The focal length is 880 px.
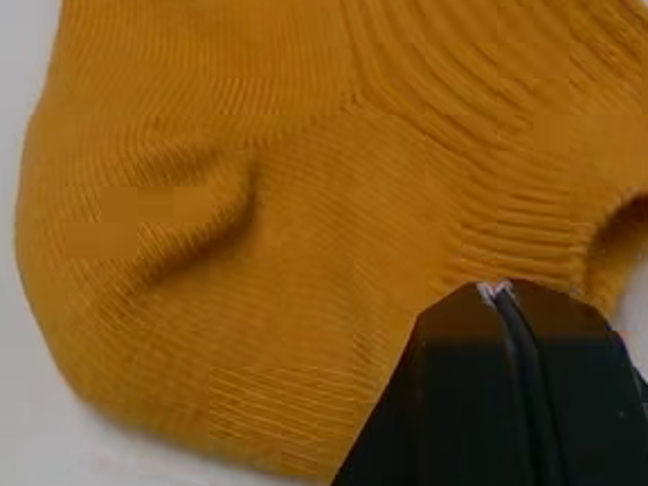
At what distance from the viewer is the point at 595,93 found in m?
0.114

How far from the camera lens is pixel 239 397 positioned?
3.89 inches

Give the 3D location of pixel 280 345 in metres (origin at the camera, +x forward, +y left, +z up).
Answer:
(0.101, 0.005, -0.012)

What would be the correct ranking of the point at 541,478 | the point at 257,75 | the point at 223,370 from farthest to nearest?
1. the point at 257,75
2. the point at 223,370
3. the point at 541,478

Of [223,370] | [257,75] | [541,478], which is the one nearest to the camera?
[541,478]

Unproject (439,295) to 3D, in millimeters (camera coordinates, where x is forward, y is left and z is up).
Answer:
(102, -13, -6)

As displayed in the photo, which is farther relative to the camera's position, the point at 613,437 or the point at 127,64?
the point at 127,64

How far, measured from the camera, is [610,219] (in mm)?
104

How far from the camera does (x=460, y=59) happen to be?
0.119 metres

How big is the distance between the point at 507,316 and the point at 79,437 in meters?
0.050

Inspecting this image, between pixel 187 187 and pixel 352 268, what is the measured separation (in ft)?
0.074

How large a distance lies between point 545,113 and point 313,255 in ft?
0.117

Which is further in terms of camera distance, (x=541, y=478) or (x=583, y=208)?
(x=583, y=208)

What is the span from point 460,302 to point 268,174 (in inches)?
1.28

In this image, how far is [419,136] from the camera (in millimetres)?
114

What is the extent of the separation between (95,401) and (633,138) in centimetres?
7.2

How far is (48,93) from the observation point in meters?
0.125

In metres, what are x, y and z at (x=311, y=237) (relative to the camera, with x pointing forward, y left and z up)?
(0.110, 0.001, 0.001)

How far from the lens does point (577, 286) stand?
0.326 feet

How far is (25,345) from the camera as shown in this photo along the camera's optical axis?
10.8cm

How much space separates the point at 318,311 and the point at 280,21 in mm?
46

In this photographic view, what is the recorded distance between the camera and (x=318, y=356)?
10.0cm

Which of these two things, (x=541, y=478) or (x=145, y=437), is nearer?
(x=541, y=478)
